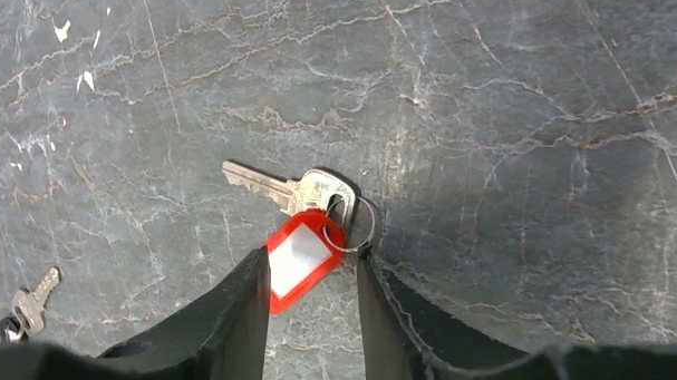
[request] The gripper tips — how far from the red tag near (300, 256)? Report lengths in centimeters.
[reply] 0.8 centimeters
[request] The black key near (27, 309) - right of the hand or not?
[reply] No
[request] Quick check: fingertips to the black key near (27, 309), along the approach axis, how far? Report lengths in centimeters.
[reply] 3.6 centimeters
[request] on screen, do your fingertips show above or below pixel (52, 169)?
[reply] Below
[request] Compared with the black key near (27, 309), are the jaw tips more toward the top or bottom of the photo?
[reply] Top
